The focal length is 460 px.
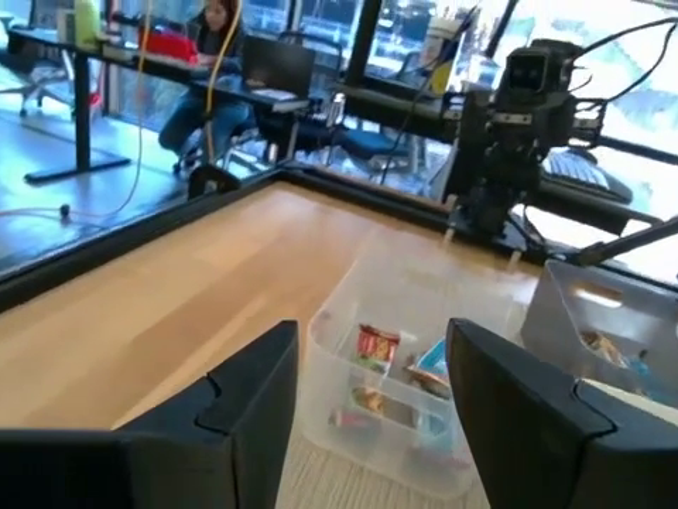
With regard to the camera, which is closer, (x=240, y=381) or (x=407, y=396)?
(x=240, y=381)

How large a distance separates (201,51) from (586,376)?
2.487 m

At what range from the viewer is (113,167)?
3.084m

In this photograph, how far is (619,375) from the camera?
0.350 metres

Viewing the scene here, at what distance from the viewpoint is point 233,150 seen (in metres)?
3.432

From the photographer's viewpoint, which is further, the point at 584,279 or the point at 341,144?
the point at 341,144

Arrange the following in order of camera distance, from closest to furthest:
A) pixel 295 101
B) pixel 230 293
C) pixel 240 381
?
pixel 240 381 < pixel 230 293 < pixel 295 101

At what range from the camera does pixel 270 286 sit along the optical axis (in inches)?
18.99

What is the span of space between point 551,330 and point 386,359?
0.534 ft

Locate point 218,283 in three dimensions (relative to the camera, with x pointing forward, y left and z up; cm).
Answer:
(46.3, 12.4, -3.0)

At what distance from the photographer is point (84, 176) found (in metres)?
2.838

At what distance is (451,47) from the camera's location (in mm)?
1382

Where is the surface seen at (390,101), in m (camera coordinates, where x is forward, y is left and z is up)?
(1.091, -0.121, 0.362)

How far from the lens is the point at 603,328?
0.520 meters

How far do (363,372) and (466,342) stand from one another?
0.608 ft

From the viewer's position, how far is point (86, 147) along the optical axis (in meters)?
2.905

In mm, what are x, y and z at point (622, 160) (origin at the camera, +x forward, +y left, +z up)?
(3427, -2068, 687)

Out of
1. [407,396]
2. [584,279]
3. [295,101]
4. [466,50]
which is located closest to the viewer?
[407,396]

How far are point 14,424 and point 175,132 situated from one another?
3116 millimetres

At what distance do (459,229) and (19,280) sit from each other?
596mm

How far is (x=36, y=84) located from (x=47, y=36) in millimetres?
1381

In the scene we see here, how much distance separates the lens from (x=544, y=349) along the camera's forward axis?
1.430ft

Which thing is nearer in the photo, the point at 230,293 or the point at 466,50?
the point at 230,293
